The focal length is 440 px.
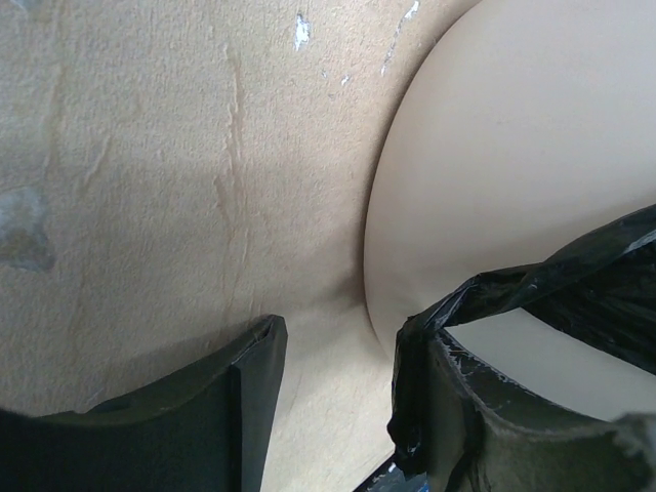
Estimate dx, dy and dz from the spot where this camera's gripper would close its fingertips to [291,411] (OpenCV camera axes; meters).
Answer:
(-0.022, 0.040, 0.029)

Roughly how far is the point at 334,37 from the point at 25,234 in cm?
9.5

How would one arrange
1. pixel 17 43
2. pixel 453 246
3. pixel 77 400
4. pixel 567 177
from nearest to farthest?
pixel 17 43 < pixel 77 400 < pixel 567 177 < pixel 453 246

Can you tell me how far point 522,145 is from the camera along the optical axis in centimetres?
13.7

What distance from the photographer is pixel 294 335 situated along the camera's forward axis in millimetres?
163

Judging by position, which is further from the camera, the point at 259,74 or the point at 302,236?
the point at 302,236

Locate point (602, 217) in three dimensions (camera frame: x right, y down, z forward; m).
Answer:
(0.086, -0.009, 0.129)

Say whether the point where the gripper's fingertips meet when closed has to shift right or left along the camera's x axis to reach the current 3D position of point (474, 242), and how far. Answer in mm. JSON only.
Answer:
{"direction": "right", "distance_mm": 43}

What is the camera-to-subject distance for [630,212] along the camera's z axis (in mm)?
125

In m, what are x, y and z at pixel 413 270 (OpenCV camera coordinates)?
(0.032, 0.009, 0.163)

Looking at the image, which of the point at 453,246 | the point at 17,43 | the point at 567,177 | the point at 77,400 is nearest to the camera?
the point at 17,43

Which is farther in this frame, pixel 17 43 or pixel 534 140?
pixel 534 140

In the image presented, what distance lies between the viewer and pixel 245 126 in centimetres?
12.1

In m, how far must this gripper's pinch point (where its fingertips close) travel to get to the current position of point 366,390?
0.084

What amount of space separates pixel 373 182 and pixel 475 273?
0.051 metres

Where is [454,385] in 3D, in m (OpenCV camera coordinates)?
(0.025, 0.028, 0.085)

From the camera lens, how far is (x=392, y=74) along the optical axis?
0.516 feet

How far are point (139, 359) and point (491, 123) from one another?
12.7 centimetres

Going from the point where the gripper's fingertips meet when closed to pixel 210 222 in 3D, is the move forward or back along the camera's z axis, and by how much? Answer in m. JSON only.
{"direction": "back", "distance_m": 0.026}

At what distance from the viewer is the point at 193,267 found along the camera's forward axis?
0.403 ft

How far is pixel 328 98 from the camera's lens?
139 millimetres

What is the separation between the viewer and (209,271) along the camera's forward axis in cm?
12.7

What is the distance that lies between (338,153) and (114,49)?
74mm

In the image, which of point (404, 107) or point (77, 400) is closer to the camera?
point (77, 400)

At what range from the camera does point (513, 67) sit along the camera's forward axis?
13.8cm

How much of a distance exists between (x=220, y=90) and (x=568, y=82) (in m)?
0.103

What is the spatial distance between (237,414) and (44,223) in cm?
5.7
